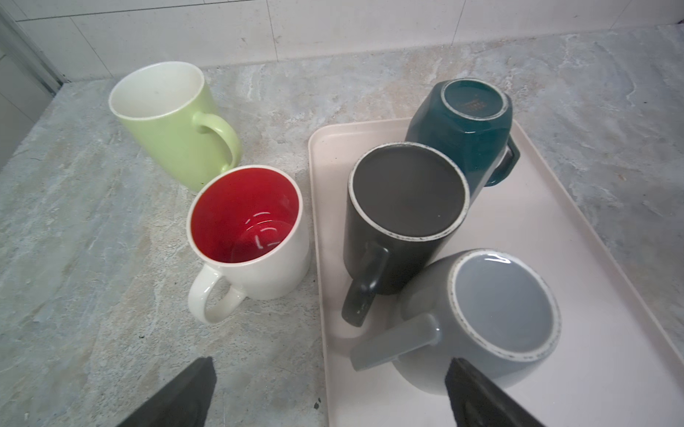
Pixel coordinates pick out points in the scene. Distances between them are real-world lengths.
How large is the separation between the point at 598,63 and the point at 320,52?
0.452 m

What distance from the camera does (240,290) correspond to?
0.195m

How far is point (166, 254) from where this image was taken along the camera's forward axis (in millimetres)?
246

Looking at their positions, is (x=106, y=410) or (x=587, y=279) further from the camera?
(x=587, y=279)

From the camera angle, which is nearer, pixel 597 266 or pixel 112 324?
pixel 112 324

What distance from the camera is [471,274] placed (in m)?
0.128

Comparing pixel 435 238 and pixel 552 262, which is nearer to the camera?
pixel 435 238

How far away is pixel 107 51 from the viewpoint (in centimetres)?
41.9

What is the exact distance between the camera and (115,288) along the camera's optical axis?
227mm

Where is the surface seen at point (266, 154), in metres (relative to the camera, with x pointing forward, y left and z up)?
(0.319, 0.098, 0.071)

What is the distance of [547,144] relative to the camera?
12.82 inches

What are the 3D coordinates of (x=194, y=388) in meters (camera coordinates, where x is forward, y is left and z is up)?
(0.074, 0.047, -0.052)

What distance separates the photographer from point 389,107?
36.6 cm

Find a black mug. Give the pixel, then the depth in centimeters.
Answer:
(405, 192), 16.3 centimeters

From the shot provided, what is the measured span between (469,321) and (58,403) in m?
0.306

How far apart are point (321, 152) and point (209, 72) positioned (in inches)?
10.60

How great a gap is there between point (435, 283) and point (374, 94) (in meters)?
0.319

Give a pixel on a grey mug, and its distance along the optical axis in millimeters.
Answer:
[501,314], 118 millimeters

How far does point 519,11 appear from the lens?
1.519ft
